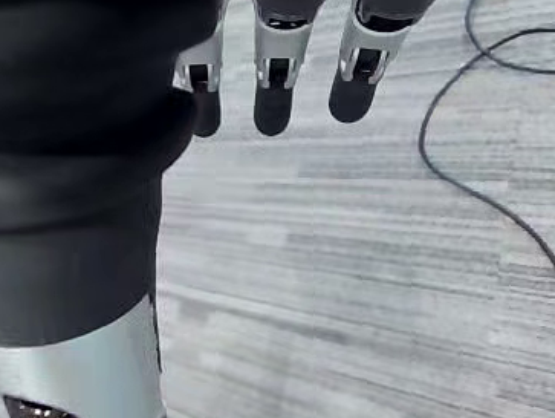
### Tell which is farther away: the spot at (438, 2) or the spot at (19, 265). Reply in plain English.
The spot at (438, 2) lies farther out.

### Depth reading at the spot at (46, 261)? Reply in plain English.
I'd say 5.8 centimeters.

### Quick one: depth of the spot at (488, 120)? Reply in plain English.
Somewhere near 68.1 centimeters.

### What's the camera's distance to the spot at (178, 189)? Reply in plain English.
Looks like 89.1 centimeters.

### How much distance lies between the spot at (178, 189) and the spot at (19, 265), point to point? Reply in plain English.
I'd say 85.1 centimeters.

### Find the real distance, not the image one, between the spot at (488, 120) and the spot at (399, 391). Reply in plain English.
Estimated: 38.0 centimeters.

